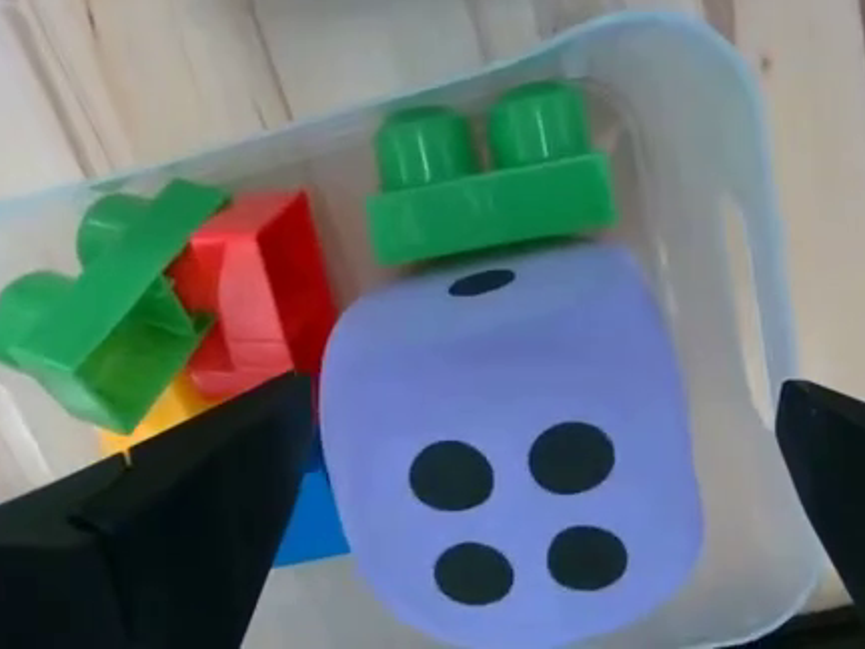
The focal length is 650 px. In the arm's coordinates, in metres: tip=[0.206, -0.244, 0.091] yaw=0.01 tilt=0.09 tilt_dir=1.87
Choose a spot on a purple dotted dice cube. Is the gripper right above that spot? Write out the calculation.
Purple dotted dice cube: pixel (517, 439)
Going straight down, the gripper lands at: (546, 372)
Error right in the picture ≈ -0.005 m
Error up in the picture ≈ -0.014 m
Picture right, in the arm's axes = (cos(yaw), sin(yaw)) = (cos(0.01), sin(0.01)) = (1.000, 0.010)
Picture up, in the arm's axes = (-sin(yaw), cos(yaw)) = (-0.010, 1.000)
Move = error right × picture right + error up × picture up = -0.005 × (1.000, 0.010) + (-0.014) × (-0.010, 1.000) = (-0.005, -0.014) m
Target = tip + move = (0.206, -0.244) + (-0.005, -0.014) = (0.201, -0.258) m
Distance to move = √((-0.005)² + (-0.014)²) = 0.015 m
Lined up (within 0.02 m)? 0.015 < 0.02, so yes
